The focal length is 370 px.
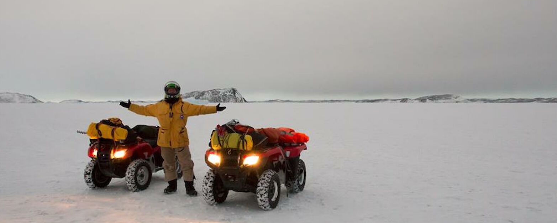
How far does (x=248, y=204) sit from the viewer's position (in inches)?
243

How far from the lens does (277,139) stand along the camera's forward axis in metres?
6.37

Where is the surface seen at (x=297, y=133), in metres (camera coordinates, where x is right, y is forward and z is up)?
(0.35, 7.09, -0.42)

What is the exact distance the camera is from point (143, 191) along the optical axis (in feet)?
22.9

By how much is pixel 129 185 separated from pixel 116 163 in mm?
498

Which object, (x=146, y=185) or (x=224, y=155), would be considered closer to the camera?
(x=224, y=155)

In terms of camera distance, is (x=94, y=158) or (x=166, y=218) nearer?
(x=166, y=218)

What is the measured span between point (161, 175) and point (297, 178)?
3.52 meters

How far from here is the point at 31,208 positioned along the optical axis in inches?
227

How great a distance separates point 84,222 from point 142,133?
120 inches

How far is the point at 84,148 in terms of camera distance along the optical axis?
13596 mm

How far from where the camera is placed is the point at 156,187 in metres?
7.31

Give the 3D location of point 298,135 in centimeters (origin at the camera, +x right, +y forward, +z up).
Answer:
(36, 696, -46)

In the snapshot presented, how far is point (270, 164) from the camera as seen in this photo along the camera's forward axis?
622 cm

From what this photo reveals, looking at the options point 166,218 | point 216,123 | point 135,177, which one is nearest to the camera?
point 166,218

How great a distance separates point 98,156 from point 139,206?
1.58m

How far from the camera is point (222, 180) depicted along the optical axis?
598 centimetres

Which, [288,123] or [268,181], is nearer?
[268,181]

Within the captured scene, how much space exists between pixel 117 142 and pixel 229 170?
255cm

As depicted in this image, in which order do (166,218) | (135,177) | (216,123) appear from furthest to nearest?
1. (216,123)
2. (135,177)
3. (166,218)

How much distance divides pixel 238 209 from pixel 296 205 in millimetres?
968

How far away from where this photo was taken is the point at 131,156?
7082mm

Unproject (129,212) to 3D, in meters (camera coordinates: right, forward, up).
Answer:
(-2.26, 5.64, -1.53)
